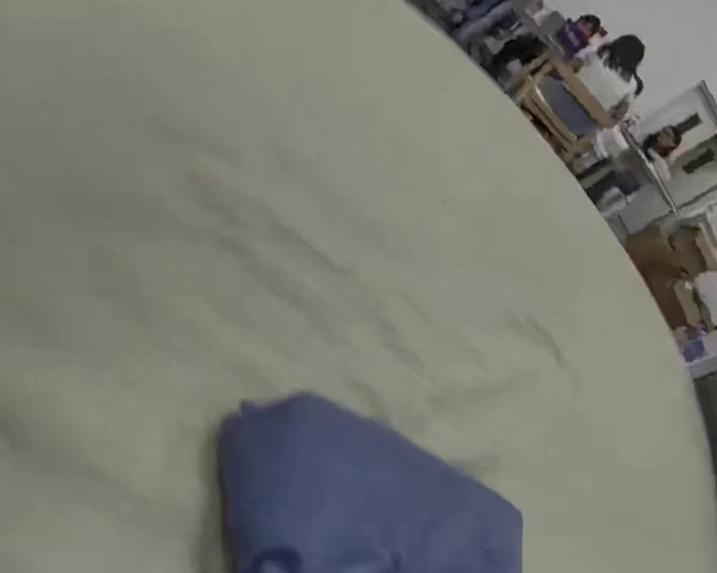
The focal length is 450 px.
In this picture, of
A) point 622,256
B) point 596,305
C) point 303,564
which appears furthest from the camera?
point 622,256

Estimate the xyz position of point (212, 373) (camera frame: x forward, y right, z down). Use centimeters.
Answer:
(24.1, -8.2, 4.8)

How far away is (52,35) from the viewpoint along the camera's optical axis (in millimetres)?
282

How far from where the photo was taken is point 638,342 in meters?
0.895

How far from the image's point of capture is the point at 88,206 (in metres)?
0.232

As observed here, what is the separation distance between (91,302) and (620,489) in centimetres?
61.7

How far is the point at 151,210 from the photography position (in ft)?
0.833

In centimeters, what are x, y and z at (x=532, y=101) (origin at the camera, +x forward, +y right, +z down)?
(262.5, 109.6, -119.6)

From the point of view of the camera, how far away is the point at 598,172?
3.826 metres

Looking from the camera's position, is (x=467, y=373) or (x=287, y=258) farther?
(x=467, y=373)

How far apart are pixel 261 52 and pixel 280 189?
0.207m

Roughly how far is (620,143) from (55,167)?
196.85 inches

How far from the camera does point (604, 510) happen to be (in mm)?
438

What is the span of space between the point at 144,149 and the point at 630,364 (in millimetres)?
845

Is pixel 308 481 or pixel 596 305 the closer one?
pixel 308 481

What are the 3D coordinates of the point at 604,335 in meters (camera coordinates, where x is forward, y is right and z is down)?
(0.704, 0.419, 0.061)

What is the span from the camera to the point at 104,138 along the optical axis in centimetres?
26.1

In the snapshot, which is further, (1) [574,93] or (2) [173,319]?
(1) [574,93]

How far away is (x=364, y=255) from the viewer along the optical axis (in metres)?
0.352

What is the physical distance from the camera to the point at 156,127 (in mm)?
290

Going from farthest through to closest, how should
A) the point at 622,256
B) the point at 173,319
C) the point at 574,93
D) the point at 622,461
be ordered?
the point at 574,93, the point at 622,256, the point at 622,461, the point at 173,319

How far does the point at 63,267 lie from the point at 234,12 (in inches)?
15.66

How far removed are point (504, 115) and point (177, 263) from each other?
99.6 cm
